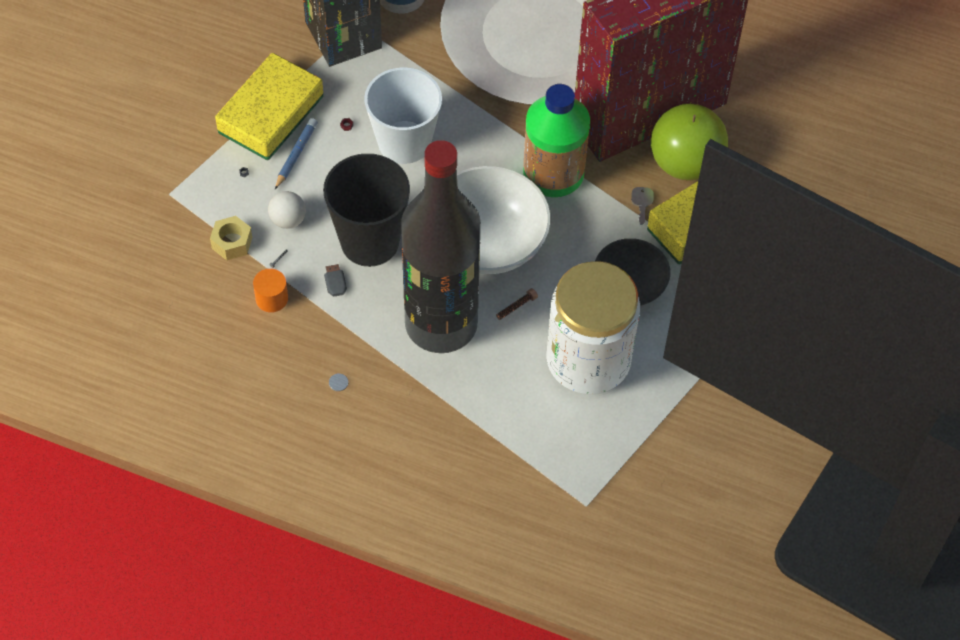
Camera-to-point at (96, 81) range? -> 7.1 ft.
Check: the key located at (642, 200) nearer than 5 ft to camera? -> Nope.
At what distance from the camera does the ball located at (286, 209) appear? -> 6.7 ft.
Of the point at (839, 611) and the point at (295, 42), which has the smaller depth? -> The point at (839, 611).
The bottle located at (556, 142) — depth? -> 6.6 ft.
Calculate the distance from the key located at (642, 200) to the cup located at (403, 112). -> 0.9 ft.
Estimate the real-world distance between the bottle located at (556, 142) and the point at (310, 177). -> 0.9 ft.
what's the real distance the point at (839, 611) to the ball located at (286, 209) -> 2.3 ft.
